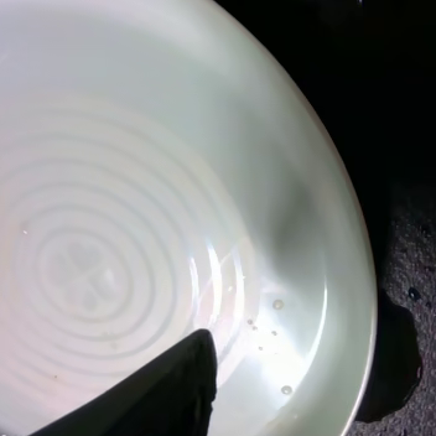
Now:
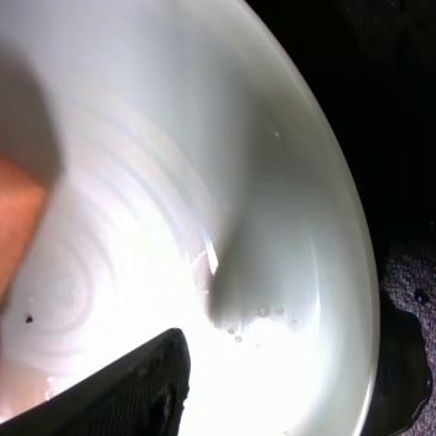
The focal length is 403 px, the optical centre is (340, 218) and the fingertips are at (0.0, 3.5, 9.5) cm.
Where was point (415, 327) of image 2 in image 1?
[409, 320]
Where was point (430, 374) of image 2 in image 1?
[420, 361]
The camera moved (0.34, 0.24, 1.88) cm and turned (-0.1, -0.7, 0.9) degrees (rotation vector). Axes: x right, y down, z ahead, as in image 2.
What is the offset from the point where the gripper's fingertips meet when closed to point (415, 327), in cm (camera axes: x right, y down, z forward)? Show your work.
Match in image 1: (409, 320)
Lens distortion: small
Corrected for the turn = (409, 320) rotated by (0.1, 0.7, -0.9) degrees = (416, 318)
Disparity in y = 318 - 327 = -9 px, too small to triangulate
Depth by eye ~ 10.2 cm
Right of the camera = (x - centre x) * depth / focal length = (415 - 340) * 10.2 / 403 = 1.9 cm
Down from the camera = (y - centre y) * depth / focal length = (327 - 218) * 10.2 / 403 = 2.8 cm
From the fingertips = (right, down, depth) - fingertips = (1.9, 2.8, 10.2) - (0.0, 3.5, 9.5) = (1.9, -0.7, 0.7) cm
Between the fingers? maybe
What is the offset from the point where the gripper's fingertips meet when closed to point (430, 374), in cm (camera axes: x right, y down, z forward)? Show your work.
Match in image 1: (420, 361)
Lens distortion: small
Corrected for the turn = (420, 361) rotated by (0.1, 0.7, -0.9) degrees = (427, 359)
Disparity in y = 359 - 374 = -15 px
Pixels from centre = 359 - 218 = 141 px
Depth = (focal length * move down - pixels from centre * move ahead) / disparity = (403 * 0.24 - 141 * 1.88) / (-15) = (96.72 - 265.08) / (-15) = -168.36 / (-15) = 11.2 cm
Right of the camera = (x - centre x) * depth / focal length = (430 - 340) * 11.2 / 403 = 2.5 cm
Down from the camera = (y - centre y) * depth / focal length = (374 - 218) * 11.2 / 403 = 4.3 cm
From the fingertips = (right, down, depth) - fingertips = (2.5, 4.3, 11.2) - (0.0, 3.5, 9.5) = (2.5, 0.8, 1.7) cm
Between the fingers? maybe
